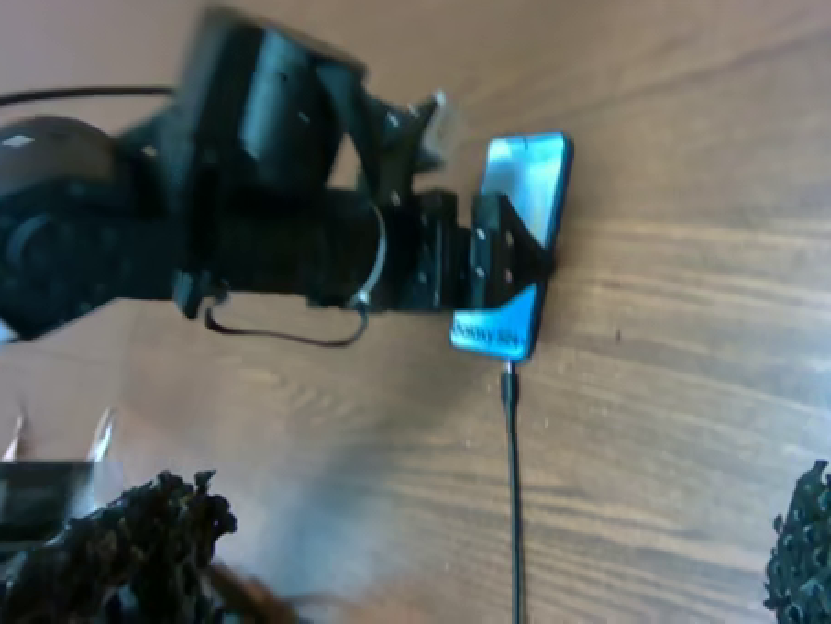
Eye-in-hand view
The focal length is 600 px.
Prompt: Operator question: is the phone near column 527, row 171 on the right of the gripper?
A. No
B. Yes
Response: B. Yes

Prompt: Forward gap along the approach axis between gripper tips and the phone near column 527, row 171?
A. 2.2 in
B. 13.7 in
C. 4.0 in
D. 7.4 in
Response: B. 13.7 in

